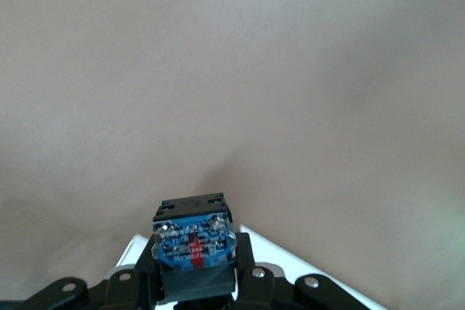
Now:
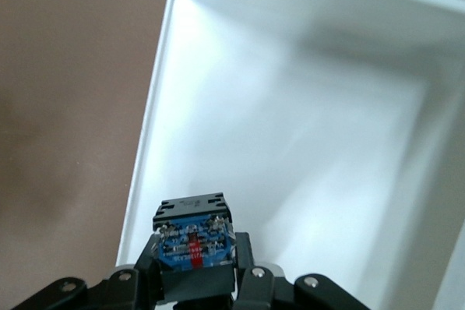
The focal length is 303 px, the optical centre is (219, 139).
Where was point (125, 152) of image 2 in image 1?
[97, 241]
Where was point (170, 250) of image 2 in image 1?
moved
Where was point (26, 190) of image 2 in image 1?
[25, 245]
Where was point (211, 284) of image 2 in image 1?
moved
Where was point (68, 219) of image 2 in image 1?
[47, 269]
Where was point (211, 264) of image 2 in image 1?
moved
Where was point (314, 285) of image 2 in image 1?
on the gripper
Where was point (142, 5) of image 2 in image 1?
[134, 162]
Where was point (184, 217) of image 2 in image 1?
moved
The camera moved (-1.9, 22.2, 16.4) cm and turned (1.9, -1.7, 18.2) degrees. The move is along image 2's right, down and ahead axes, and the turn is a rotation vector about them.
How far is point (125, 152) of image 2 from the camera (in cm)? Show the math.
Match in image 1: (97, 241)
Lens distortion: small
Without the rotation = (97, 241) rotated by (-1.9, 1.7, -18.2) degrees = (145, 283)
Disparity in y = 283 - 152 = 131 px
Pixels from centre = 283 - 139 = 144 px
Depth = (focal length * move down - pixels from centre * move ahead) / disparity = (303 * 22.2 - 144 * 16.4) / 131 = (6726.6 - 2361.6) / 131 = 4365 / 131 = 33.3 cm
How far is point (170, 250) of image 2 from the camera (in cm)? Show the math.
Match in image 1: it moved, so can't triangulate
Estimated depth: about 13.1 cm
